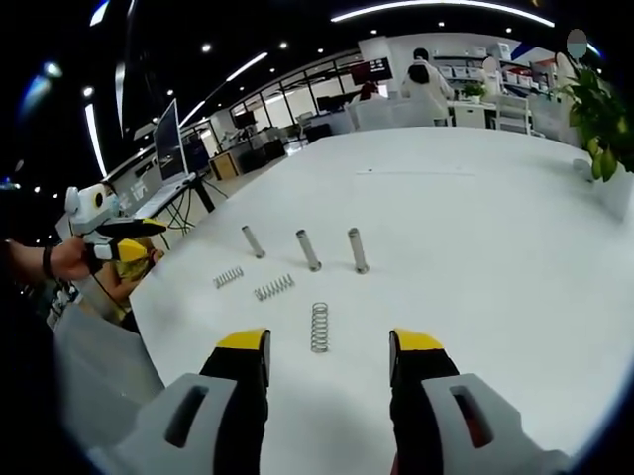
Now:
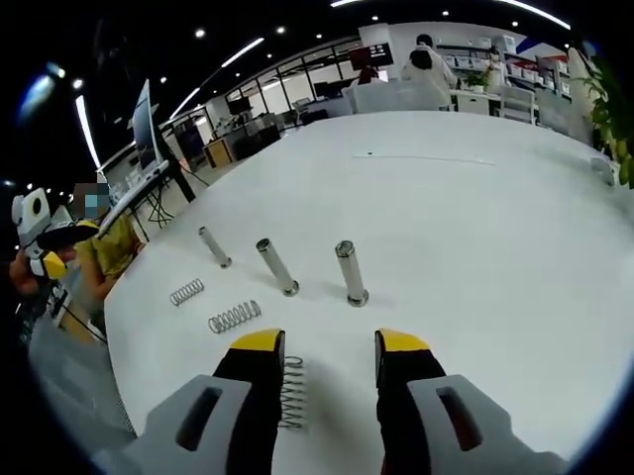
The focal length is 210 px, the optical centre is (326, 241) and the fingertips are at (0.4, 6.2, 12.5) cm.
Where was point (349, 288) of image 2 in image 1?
[356, 262]
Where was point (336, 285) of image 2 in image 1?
[349, 263]
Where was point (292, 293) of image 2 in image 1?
[316, 269]
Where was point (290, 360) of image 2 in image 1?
[317, 306]
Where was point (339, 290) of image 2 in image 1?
[350, 266]
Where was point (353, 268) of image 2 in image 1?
[358, 245]
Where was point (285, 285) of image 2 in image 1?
[312, 264]
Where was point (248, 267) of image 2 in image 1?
[279, 256]
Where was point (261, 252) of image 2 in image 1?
[298, 238]
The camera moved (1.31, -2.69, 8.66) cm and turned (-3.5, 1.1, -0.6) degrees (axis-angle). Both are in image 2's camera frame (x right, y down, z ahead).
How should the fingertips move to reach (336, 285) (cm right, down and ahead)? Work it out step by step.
Same point in image 1: (349, 263)
Lens distortion: small
With the camera's turn undone = (349, 263) rotated by (3.5, -1.1, 0.6) degrees = (345, 250)
Shift in y = 250 - 285 = -35 px
Pixels from centre = 250 - 241 = 9 px
Depth = (focal length · move down - pixels from centre · move ahead) / shift = (210 · (-2.69) - 9 · 8.66) / (-35) = (-564.9 - 77.94) / (-35) = -642.84 / (-35) = 18.4 cm
Right of the camera = (x - centre x) · depth / focal length = (336 - 326) · 18.4 / 210 = 0.9 cm
Down from the camera = (y - centre y) · depth / focal length = (285 - 241) · 18.4 / 210 = 3.9 cm
Offset = (right, down, depth) - fingertips = (0.9, 3.9, 18.4) - (0.4, 6.2, 12.5) = (0.5, -2.3, 5.9) cm
Is that point where the fingertips would close? no
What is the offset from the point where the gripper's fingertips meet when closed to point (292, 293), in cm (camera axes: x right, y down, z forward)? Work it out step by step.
Same point in image 1: (316, 269)
Lens distortion: small
With the camera's turn undone = (316, 269) rotated by (3.5, -1.1, 0.6) degrees = (312, 256)
Shift in y = 256 - 293 = -37 px
Pixels from centre = 256 - 241 = 15 px
Depth = (focal length · move down - pixels from centre · move ahead) / shift = (210 · (-2.69) - 15 · 8.66) / (-37) = (-564.9 - 129.9) / (-37) = -694.8 / (-37) = 18.8 cm
Right of the camera ≈ -3.1 cm
Down from the camera ≈ 4.8 cm
Offset = (right, down, depth) - fingertips = (-3.1, 4.8, 18.8) - (0.4, 6.2, 12.5) = (-3.5, -1.4, 6.3) cm
Is that point where the fingertips would close? no
